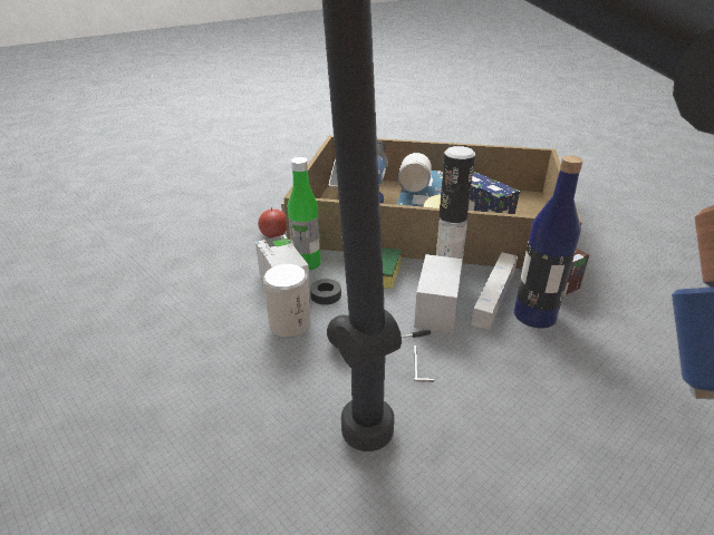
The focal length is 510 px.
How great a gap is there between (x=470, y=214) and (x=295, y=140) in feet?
2.909

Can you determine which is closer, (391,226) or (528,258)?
(528,258)

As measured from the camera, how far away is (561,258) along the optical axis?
819 mm

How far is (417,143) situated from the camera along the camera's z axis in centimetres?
135.4

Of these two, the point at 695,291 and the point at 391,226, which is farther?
the point at 391,226

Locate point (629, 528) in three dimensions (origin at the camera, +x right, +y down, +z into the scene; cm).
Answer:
(32.2, 30.9, 59.9)

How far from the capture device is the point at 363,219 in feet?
1.717

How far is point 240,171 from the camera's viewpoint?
1502 mm

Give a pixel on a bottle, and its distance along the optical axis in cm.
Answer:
[304, 215], 98.8 cm

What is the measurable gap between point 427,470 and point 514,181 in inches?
36.07

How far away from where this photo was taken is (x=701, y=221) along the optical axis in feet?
0.896

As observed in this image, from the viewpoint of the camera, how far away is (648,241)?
1149mm

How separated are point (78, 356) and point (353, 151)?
641 mm

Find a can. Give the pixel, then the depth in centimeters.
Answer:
(415,173), 115.2 centimeters

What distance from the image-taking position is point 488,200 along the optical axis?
1056 mm

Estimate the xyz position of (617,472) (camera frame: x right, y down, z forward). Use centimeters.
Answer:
(34.0, 26.7, 66.1)

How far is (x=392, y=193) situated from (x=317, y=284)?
0.475 meters

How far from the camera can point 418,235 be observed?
1.062 meters

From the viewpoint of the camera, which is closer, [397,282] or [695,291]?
[695,291]
